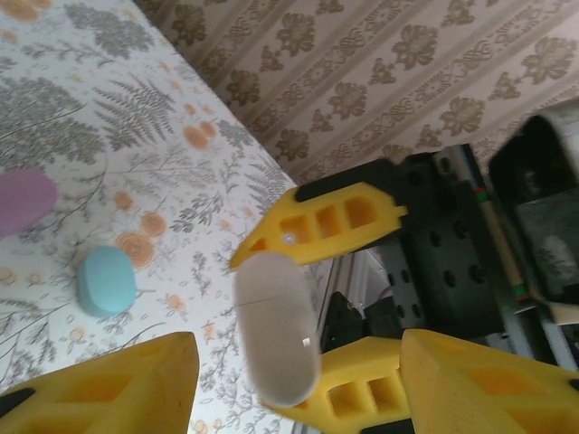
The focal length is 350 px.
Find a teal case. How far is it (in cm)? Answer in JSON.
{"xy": [106, 279], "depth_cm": 28.9}
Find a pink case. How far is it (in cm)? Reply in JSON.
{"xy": [23, 202], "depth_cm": 26.9}
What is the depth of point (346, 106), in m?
0.628
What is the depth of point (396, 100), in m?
0.604
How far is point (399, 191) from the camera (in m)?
0.127
